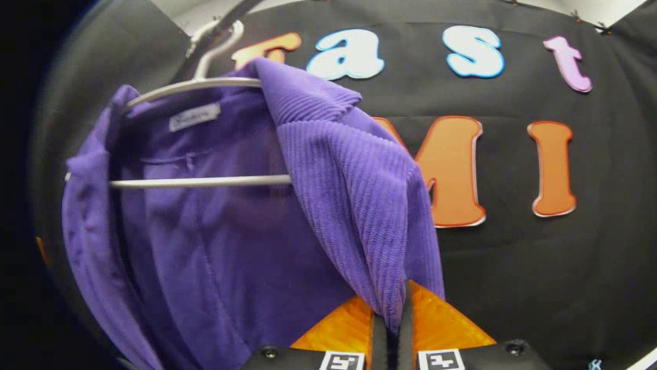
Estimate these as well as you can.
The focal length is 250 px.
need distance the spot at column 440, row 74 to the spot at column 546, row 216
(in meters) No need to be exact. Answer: 0.56
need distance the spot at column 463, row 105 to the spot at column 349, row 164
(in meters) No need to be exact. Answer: 0.60
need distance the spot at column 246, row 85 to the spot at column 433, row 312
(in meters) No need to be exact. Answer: 0.24
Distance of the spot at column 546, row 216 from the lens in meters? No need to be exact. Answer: 0.47
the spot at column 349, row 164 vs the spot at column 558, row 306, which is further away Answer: spot at column 558, row 306
